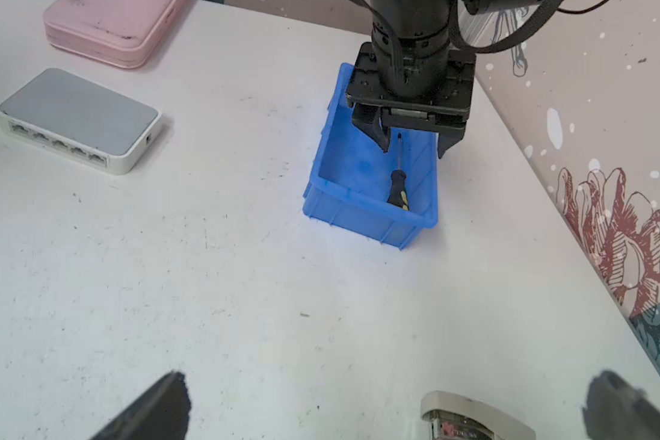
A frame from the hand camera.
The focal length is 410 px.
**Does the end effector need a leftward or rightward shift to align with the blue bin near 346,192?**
left

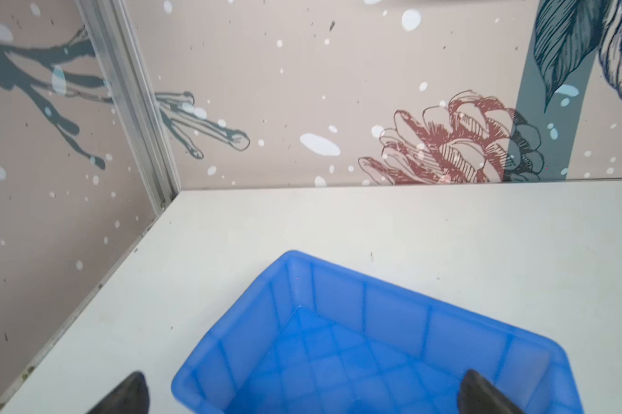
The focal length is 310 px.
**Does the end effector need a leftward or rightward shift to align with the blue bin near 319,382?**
right

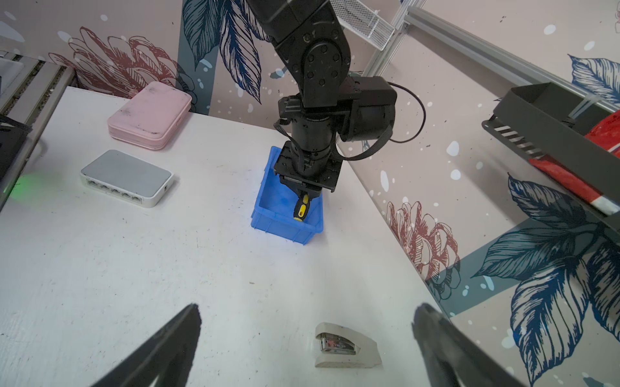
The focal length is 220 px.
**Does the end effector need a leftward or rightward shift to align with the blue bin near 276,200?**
left

